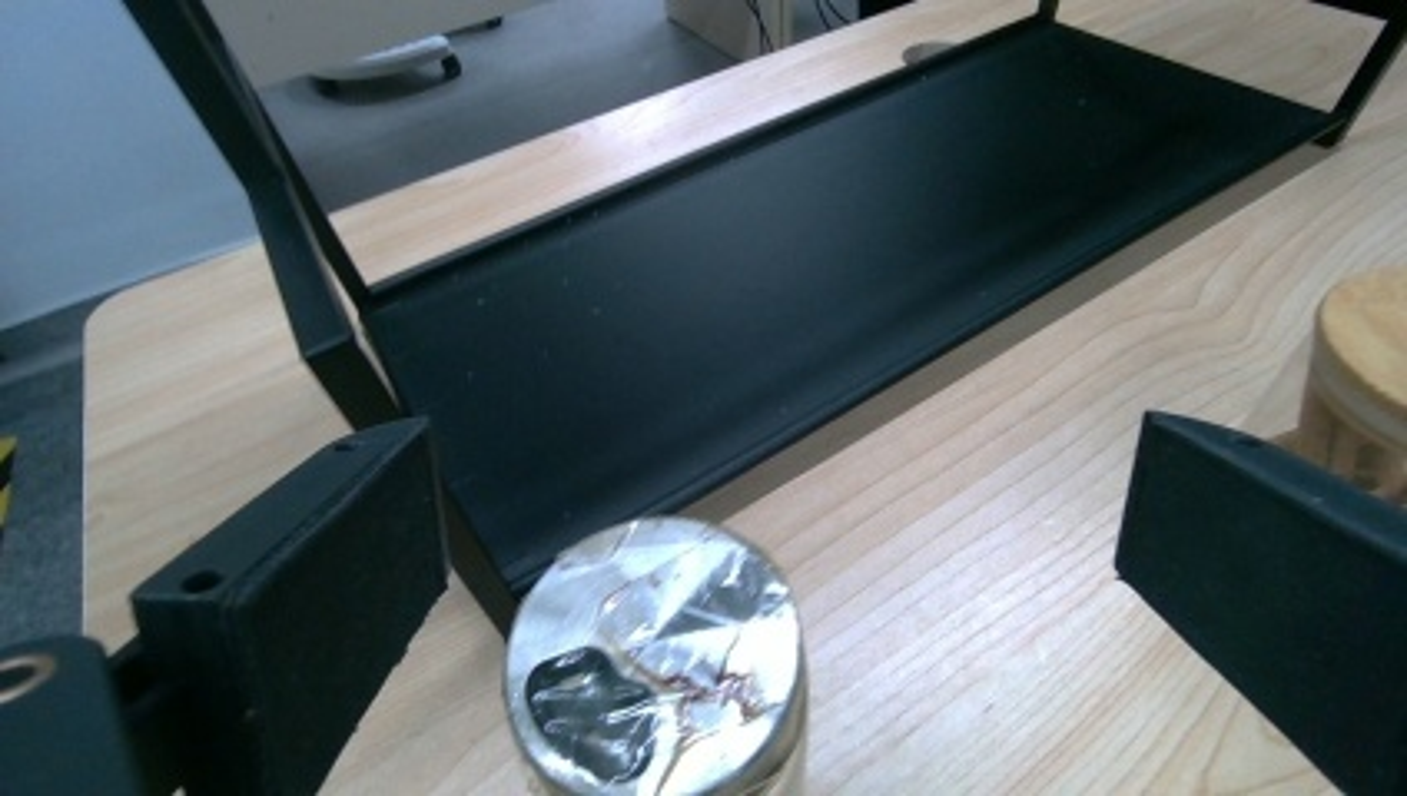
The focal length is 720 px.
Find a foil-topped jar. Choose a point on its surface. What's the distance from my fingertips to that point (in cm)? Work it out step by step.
Where the fingertips would meet: pixel (765, 446), depth ≈ 11.4 cm
Foil-topped jar: pixel (658, 664), depth ≈ 12.9 cm
Forward = object depth - fingertip depth = 12.9 - 11.4 = 1.5 cm
Right of the fingertips ≈ -1.8 cm
Down from the fingertips ≈ 4.0 cm
Distance = sqrt(forward^2 + right^2 + down^2) = sqrt(1.5^2 + (-1.8)^2 + 4.0^2) = 4.6 cm
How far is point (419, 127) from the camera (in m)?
1.697
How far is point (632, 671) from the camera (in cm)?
12.8
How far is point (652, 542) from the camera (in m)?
0.144
